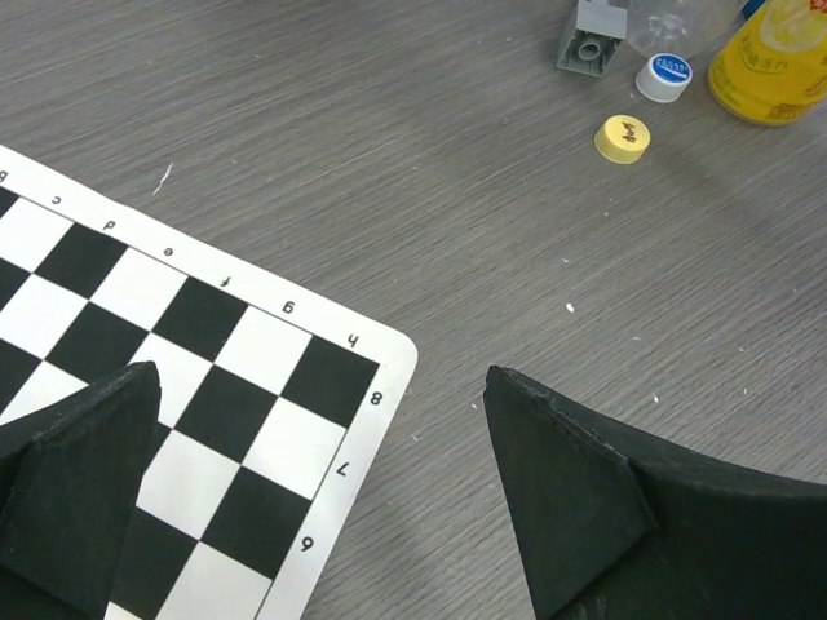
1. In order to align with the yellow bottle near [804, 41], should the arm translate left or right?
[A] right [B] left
A
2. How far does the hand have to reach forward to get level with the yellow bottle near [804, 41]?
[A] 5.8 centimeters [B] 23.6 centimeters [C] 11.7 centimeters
B
